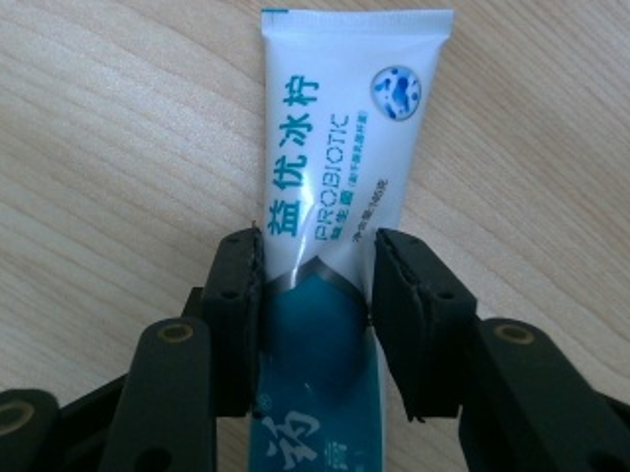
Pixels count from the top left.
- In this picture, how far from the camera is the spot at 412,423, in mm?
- 124 mm
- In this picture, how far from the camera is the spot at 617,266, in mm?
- 136 mm
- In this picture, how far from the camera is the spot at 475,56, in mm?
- 128 mm
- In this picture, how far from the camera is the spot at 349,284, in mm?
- 88 mm
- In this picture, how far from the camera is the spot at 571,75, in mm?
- 133 mm
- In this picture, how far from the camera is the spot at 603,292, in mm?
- 135 mm
